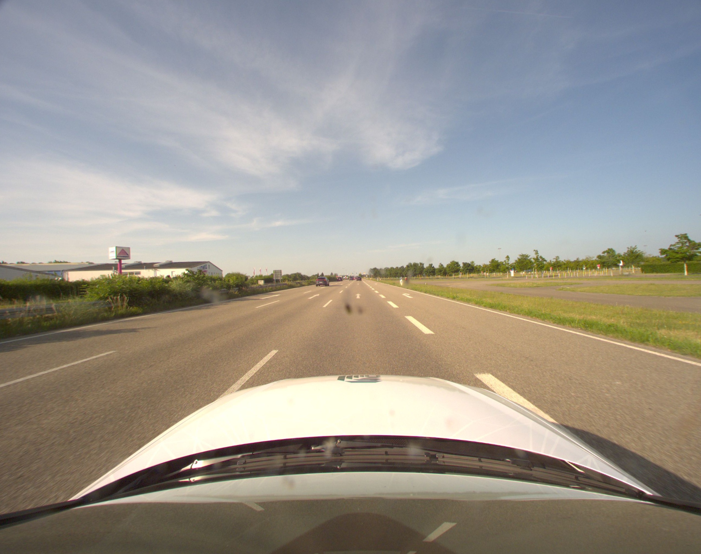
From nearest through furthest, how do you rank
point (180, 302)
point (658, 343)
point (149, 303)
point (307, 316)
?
point (658, 343)
point (307, 316)
point (149, 303)
point (180, 302)

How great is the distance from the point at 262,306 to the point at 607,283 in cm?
4316

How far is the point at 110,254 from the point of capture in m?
44.7

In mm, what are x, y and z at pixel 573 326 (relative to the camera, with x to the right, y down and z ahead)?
(6204, 1430, 7457)

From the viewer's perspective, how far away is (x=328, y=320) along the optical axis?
9017 millimetres

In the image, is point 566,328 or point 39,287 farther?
point 39,287

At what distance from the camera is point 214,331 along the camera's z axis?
7.58 m

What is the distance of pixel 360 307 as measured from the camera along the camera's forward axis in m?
12.8

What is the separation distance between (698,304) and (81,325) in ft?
97.5

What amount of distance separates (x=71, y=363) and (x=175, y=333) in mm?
2546

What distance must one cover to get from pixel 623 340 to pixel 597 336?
0.49 m

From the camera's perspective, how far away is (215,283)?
1908 centimetres

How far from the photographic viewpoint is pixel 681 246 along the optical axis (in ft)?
127

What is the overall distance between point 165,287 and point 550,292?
32491 mm

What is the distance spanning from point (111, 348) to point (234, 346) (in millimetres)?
2716

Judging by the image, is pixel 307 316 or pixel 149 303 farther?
pixel 149 303

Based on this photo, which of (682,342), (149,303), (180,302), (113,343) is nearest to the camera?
(682,342)

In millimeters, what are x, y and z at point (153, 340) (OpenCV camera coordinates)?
(-5020, 1593, 6524)

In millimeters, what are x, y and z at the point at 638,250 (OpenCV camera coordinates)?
(70678, -6287, 65582)

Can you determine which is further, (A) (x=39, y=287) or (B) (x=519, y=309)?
(A) (x=39, y=287)

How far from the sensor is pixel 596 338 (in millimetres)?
6117

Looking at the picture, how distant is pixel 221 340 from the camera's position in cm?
637

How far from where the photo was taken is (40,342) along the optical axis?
21.1 ft
